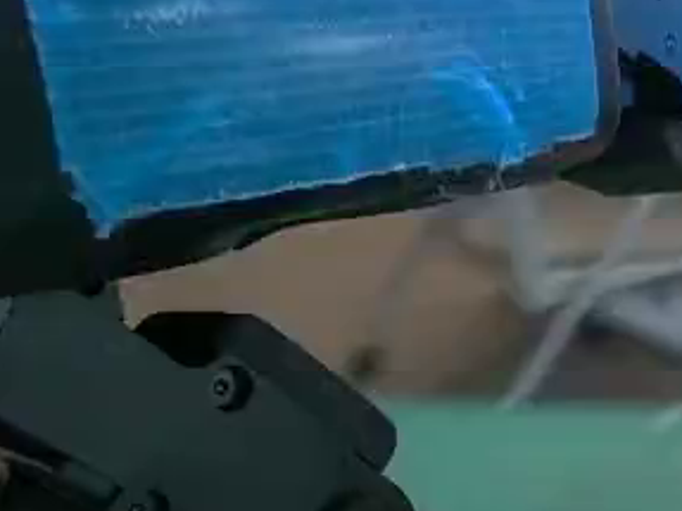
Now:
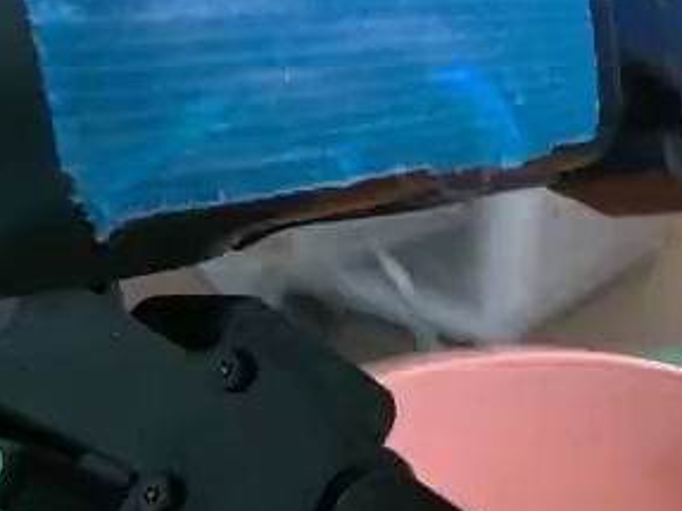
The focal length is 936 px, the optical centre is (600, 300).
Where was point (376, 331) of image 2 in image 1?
[643, 351]
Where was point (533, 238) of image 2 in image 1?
out of view
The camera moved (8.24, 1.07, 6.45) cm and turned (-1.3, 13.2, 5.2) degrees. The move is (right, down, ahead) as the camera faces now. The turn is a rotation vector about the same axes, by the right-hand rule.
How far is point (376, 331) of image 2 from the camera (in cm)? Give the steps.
Match in image 1: (643, 351)
Lens distortion: small
Corrected for the turn = (643, 351) rotated by (1.3, -13.2, -5.2) degrees = (429, 336)
Parallax in x = 429 − 376 = 53 px
Pixels from centre = 429 − 600 = -171 px
Depth = (focal length × move right − pixels from centre × move ahead) ÷ parallax = (936 × 8.24 − (-171) × 6.45) ÷ 53 = (7712.64 − (-1102.95)) ÷ 53 = 8815.59 ÷ 53 = 166.3 cm
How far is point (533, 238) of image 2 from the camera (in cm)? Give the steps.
Match in image 1: out of view, so can't triangulate
Depth ≈ 164.0 cm
